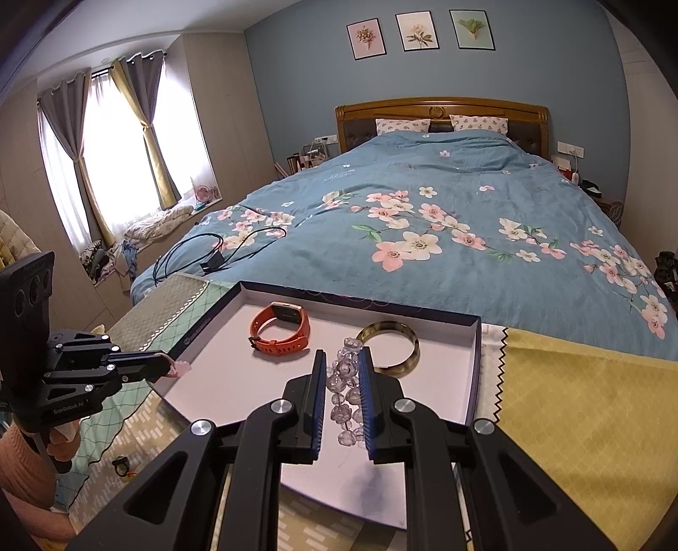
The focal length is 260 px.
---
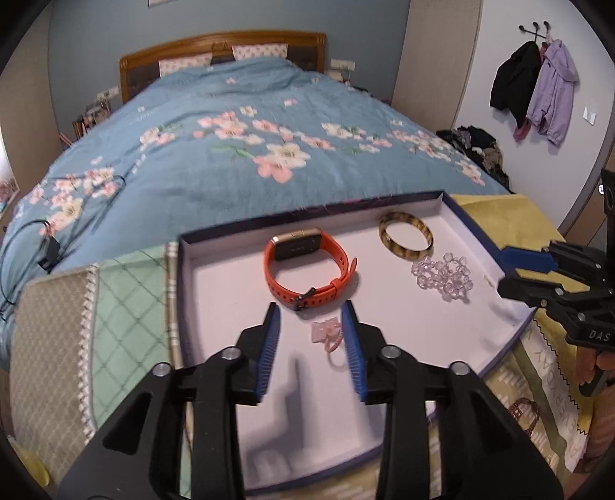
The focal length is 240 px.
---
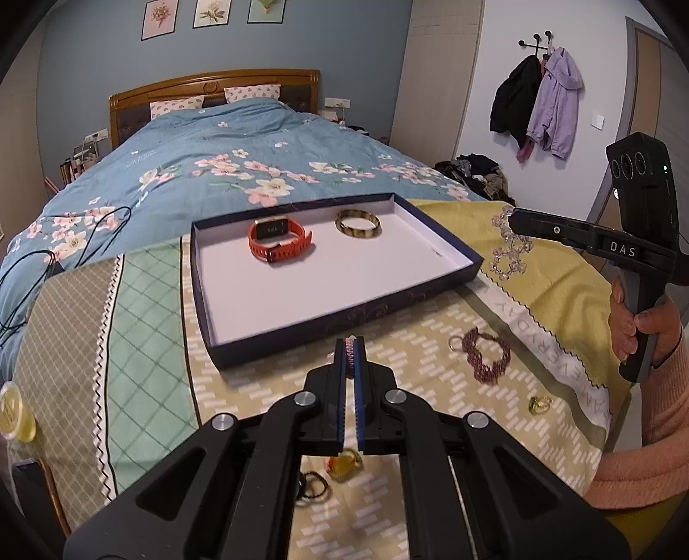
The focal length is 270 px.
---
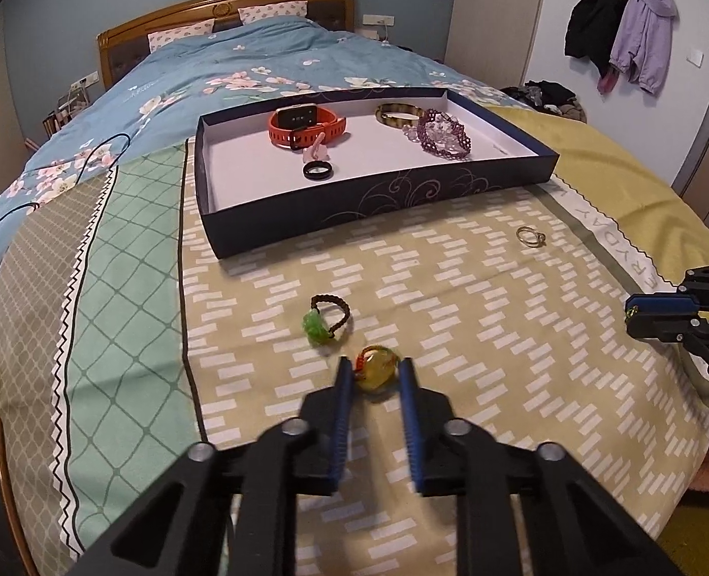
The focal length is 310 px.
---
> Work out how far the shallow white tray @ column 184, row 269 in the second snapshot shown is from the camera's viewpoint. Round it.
17 centimeters
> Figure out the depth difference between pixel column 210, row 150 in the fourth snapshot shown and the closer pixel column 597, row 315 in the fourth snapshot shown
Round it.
11 centimeters
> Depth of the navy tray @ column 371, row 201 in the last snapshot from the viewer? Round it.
19 centimeters
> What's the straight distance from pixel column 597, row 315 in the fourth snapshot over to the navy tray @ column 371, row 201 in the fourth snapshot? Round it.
16 centimeters
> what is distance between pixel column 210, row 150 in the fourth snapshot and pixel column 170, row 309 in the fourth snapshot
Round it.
19 centimeters
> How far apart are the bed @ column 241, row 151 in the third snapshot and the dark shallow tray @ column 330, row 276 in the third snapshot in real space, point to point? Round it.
79 centimeters
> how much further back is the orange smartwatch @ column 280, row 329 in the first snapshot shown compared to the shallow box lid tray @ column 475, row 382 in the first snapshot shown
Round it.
12 centimeters
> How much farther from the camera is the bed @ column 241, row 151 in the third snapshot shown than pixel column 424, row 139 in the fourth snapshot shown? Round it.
55 centimeters
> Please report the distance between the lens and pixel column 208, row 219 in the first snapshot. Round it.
103 centimeters
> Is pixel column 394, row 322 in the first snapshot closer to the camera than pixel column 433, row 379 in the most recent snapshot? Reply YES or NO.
NO
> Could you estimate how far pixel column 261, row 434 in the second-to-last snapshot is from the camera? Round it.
6 centimeters
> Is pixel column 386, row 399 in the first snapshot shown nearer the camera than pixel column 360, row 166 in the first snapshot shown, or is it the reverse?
Pixel column 386, row 399 in the first snapshot shown
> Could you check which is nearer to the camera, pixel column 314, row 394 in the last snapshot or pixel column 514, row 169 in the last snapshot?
Pixel column 314, row 394 in the last snapshot
